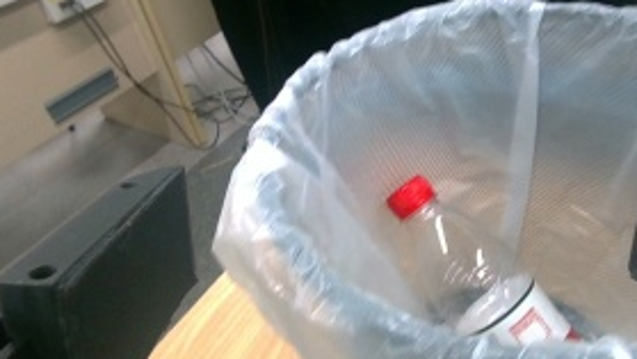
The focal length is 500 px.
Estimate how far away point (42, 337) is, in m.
0.060
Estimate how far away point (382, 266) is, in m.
0.312
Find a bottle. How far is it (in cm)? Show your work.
Location: (487, 300)
Edges: (431, 312), (506, 248)
Size in the image = √((506 - 431)² + (312 - 248)²) = 99 px
Actual size ≈ 6.3 cm
Distance from the camera = focal length × actual size / size in the image = 500 × 6.3 / 99 = 31.8 cm
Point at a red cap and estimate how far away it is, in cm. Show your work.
Location: (414, 195)
Edges: (392, 211), (428, 182)
Size in the image = √((428 - 392)² + (211 - 182)²) = 46 px
Actual size ≈ 3.0 cm
Distance from the camera = focal length × actual size / size in the image = 500 × 3.0 / 46 = 32.6 cm
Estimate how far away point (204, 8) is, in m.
1.637
